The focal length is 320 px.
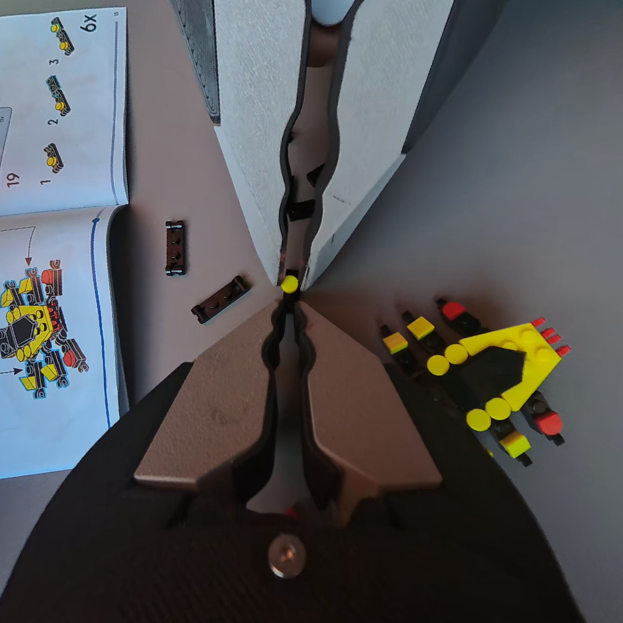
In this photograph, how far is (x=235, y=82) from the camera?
9.9 cm

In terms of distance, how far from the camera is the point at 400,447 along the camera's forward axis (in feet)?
0.230

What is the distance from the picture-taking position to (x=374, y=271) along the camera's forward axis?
6.46 inches

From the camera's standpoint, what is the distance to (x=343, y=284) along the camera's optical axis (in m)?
0.161

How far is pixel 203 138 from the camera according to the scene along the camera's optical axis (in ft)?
0.587

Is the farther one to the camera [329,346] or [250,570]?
[329,346]

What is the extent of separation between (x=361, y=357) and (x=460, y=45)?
0.091m

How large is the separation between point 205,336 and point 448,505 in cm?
12.0

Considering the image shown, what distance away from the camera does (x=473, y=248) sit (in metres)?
0.171

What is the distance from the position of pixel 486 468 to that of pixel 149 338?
141mm

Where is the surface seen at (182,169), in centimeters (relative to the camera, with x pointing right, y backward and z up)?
(-7.0, -17.3, 7.5)

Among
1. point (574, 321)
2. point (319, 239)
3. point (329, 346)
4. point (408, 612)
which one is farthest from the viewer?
point (574, 321)

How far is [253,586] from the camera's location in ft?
0.141

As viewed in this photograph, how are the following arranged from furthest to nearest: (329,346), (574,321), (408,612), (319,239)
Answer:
1. (574,321)
2. (319,239)
3. (329,346)
4. (408,612)

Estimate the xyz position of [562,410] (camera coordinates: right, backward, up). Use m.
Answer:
(0.114, -0.151, -0.047)

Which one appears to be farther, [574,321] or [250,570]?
[574,321]

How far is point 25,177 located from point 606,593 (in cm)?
32.7

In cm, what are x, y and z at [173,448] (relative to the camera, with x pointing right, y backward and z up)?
(-3.1, -6.7, -3.1)

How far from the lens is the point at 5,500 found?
0.122 metres

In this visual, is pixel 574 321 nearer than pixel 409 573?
No

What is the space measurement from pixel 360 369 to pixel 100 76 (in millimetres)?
222

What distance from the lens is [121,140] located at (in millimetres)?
171
